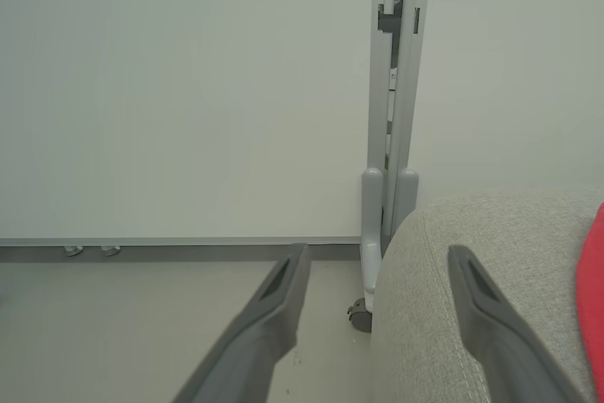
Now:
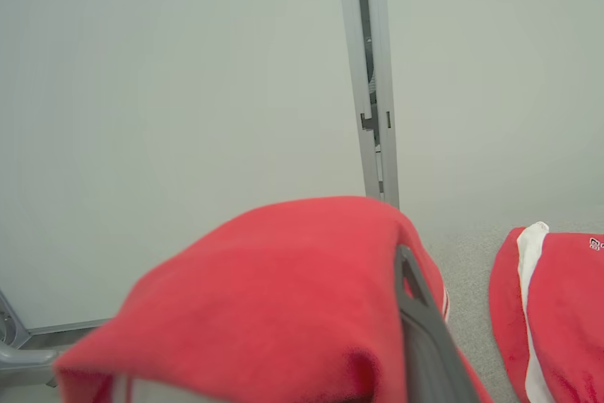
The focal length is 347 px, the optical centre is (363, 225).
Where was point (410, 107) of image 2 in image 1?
[449, 10]
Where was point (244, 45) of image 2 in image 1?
out of view
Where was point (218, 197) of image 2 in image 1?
[169, 100]
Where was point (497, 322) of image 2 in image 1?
out of view
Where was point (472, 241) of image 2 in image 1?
[530, 212]
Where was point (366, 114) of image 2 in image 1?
[386, 8]
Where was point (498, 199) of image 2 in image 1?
[533, 160]
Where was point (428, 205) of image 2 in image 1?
[445, 154]
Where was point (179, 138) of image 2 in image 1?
[116, 4]
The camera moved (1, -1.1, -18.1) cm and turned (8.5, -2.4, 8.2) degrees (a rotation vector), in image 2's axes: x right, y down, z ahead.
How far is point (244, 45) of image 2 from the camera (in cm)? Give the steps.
In image 1: out of view, so can't triangulate
Estimated depth ≈ 67.3 cm
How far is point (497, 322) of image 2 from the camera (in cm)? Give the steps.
In image 1: out of view, so can't triangulate
Estimated depth ≈ 32.6 cm
